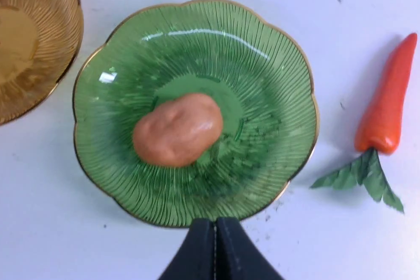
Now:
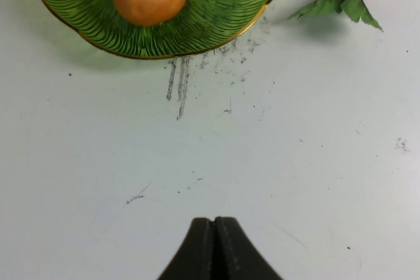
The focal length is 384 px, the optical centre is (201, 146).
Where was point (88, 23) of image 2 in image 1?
[123, 183]
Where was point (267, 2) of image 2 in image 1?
[291, 177]
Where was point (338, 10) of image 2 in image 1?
[360, 183]
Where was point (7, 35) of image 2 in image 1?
[48, 183]
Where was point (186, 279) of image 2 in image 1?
on the gripper
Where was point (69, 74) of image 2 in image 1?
[104, 225]
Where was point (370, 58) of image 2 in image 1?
[393, 224]
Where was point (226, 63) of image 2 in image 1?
[252, 220]
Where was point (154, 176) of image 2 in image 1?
out of view
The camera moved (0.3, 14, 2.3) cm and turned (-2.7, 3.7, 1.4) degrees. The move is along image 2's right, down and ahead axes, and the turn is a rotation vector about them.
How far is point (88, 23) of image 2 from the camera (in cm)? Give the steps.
Same point in image 1: (123, 183)
Lens distortion: small
With the camera's turn undone = (123, 183) rotated by (2.7, -3.7, -1.4) degrees = (98, 167)
Shift in y = 167 − 23 = 144 px
Pixels from centre = 167 − 146 = 21 px
Depth = (focal length × move down − pixels from centre × move ahead) / shift = (384 × 14 − 21 × 2.3) / 144 = (5376 − 48.3) / 144 = 5327.7 / 144 = 37.0 cm
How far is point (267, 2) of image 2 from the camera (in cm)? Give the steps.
Same point in image 1: (291, 177)
Lens distortion: small
With the camera's turn undone = (291, 177) rotated by (2.7, -3.7, -1.4) degrees = (265, 157)
Shift in y = 157 − 2 = 155 px
Pixels from centre = 157 − 146 = 11 px
Depth = (focal length × move down − pixels from centre × move ahead) / shift = (384 × 14 − 11 × 2.3) / 155 = (5376 − 25.3) / 155 = 5350.7 / 155 = 34.5 cm
